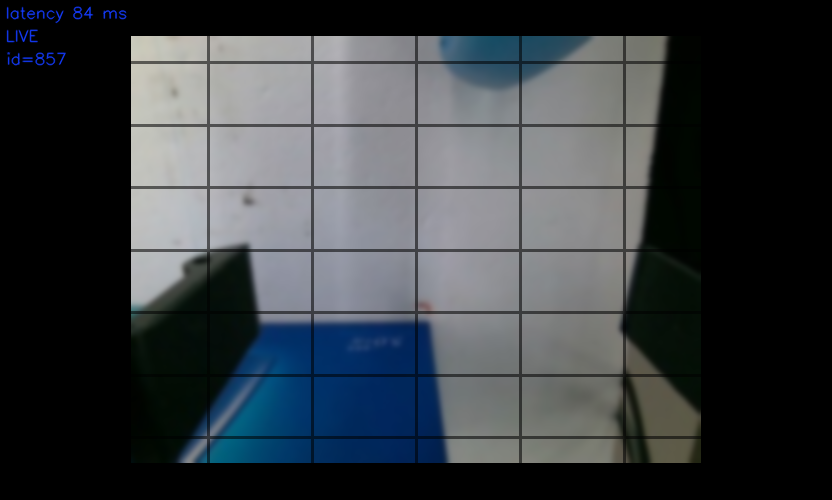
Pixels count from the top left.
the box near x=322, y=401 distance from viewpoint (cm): 18
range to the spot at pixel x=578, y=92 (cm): 24
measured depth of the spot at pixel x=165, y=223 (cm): 25
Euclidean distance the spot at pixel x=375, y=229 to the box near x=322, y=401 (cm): 11
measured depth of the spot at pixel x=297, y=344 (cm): 24
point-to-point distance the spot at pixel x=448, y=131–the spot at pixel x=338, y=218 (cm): 9
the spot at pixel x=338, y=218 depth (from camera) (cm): 25
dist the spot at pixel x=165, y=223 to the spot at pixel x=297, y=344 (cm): 12
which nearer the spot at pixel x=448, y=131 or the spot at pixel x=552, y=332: spot at pixel x=448, y=131
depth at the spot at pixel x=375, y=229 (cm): 25
